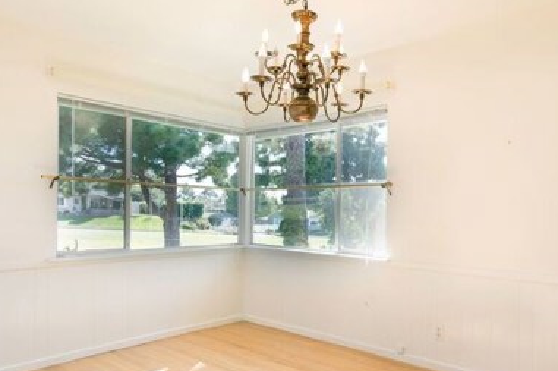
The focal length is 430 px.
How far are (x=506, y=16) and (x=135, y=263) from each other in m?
3.87

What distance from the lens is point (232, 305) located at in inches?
200

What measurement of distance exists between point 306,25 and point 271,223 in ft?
10.2

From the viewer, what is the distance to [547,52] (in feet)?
9.26

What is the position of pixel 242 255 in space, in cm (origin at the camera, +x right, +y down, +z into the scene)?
(-41, 86, 525)

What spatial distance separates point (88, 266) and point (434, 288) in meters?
3.02

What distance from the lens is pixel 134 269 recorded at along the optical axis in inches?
172

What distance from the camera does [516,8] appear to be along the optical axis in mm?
2891

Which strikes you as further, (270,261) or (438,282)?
(270,261)

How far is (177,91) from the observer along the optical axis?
15.3ft

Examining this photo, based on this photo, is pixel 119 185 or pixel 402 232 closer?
pixel 402 232

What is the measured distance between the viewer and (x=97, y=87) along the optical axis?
413 cm

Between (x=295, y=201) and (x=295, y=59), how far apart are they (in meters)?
2.63

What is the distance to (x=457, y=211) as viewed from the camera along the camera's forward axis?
323 centimetres

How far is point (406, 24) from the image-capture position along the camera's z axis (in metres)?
3.27

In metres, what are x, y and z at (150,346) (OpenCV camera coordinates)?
(-1.19, 1.54, 4.21)

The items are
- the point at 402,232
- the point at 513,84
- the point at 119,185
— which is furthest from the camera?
the point at 119,185

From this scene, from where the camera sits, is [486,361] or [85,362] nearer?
[486,361]

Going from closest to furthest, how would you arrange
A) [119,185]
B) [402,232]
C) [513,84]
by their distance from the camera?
[513,84] < [402,232] < [119,185]

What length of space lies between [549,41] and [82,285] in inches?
166

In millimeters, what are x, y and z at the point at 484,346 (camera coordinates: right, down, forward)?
(1557, 1226, 3003)

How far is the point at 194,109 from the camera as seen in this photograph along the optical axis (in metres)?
4.83

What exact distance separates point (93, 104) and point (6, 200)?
106 centimetres
